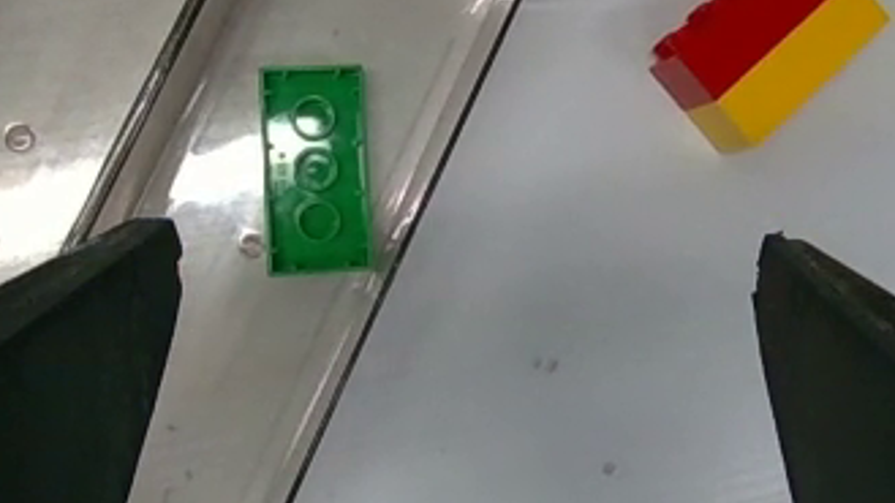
- If pixels are streamed from the bottom row upward, does the flat green lego located at (314, 169) arrive after the red-and-yellow brick located at (771, 36)?
A. no
B. yes
- A.
- Taking x as the pixel column, increasing rightward, which object would argmax over x return: the flat green lego located at (314, 169) or the red-and-yellow brick located at (771, 36)?
A. the flat green lego
B. the red-and-yellow brick
- B.
- If tape were laid horizontally from the left edge of the picture, which would it reach using less tape, the flat green lego located at (314, 169) or the red-and-yellow brick located at (771, 36)?
A. the red-and-yellow brick
B. the flat green lego
- B.
